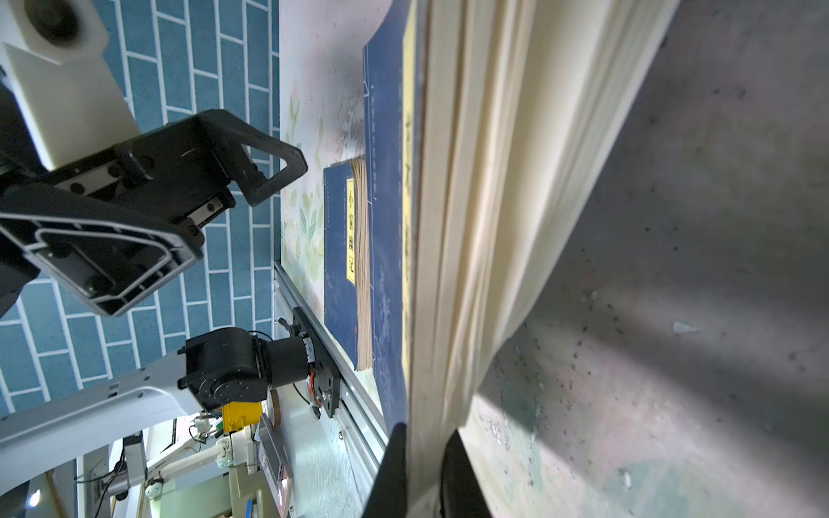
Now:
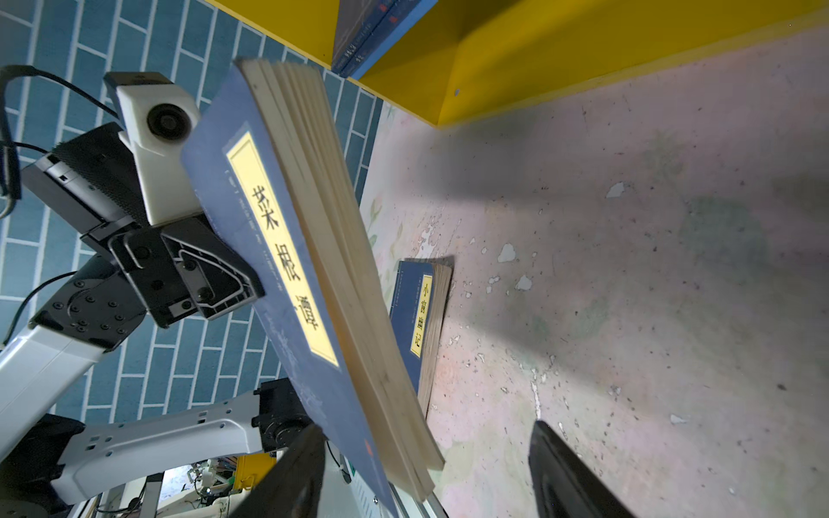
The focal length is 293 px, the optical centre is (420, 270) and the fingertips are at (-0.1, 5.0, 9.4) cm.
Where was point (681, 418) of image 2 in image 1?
[691, 326]
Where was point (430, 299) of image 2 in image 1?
[356, 210]
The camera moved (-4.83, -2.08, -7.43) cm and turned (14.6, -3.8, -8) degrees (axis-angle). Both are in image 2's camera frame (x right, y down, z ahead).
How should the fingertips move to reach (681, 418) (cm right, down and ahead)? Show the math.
Match in image 1: (691, 326)
Lens distortion: small
Without the rotation = (691, 326) rotated by (-14.6, 3.8, 8) degrees = (745, 464)
Disparity in x = 745 - 681 = 64 px
Pixels from centre = 745 - 420 = 325 px
Depth = (focal length * move right - pixels from centre * move ahead) / disparity = (293 * (-4.83) - 325 * (-7.43)) / 64 = (-1415.19 - (-2414.75)) / 64 = 999.56 / 64 = 15.6 cm
Right of the camera ≈ 14.0 cm
Down from the camera ≈ 7.3 cm
From the fingertips = (right, down, depth) - fingertips = (14.0, 7.3, 15.6) - (-0.1, 5.0, 9.4) = (14.1, 2.3, 6.2) cm
Would closing now pinch that exact spot? no
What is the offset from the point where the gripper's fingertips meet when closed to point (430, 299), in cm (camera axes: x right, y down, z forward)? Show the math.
Match in image 1: (356, 210)
Lens distortion: small
Without the rotation = (356, 210) rotated by (-14.6, 3.8, 8) degrees = (381, 279)
Disparity in x = 381 - 430 = -49 px
Pixels from centre = 381 - 420 = -39 px
Depth = (focal length * move right - pixels from centre * move ahead) / disparity = (293 * (-4.83) - (-39) * (-7.43)) / (-49) = (-1415.19 - 289.77) / (-49) = -1704.96 / (-49) = 34.8 cm
Right of the camera ≈ 1.2 cm
Down from the camera ≈ 3.2 cm
From the fingertips = (right, down, depth) - fingertips = (1.2, 3.2, 34.8) - (-0.1, 5.0, 9.4) = (1.3, -1.8, 25.4) cm
Would closing now pinch that exact spot? no
